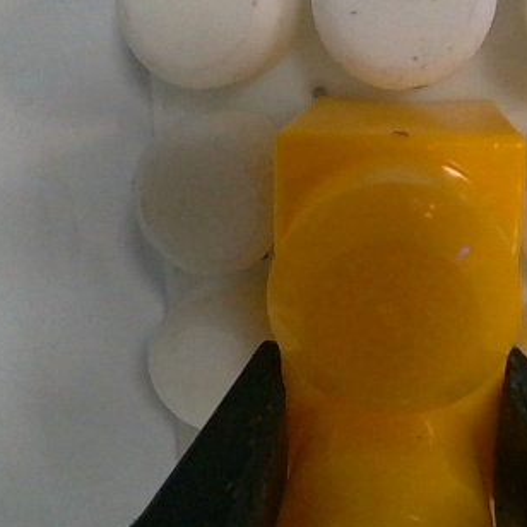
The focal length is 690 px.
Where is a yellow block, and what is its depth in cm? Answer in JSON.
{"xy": [396, 300], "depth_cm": 7.6}
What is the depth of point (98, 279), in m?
0.16
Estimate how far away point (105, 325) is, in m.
0.16
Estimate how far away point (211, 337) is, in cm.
12.7
